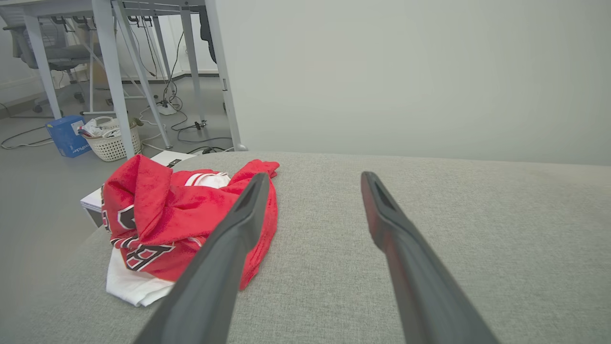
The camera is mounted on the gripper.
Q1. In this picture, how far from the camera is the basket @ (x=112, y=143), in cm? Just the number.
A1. 115.9

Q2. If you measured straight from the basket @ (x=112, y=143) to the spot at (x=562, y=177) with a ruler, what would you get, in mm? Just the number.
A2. 1640

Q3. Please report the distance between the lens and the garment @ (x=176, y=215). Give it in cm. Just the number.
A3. 22.8

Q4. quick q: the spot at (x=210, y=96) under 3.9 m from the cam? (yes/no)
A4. yes

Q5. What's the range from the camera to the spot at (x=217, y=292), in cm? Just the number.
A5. 6.0

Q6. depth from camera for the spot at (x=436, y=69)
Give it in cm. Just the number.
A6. 55.8

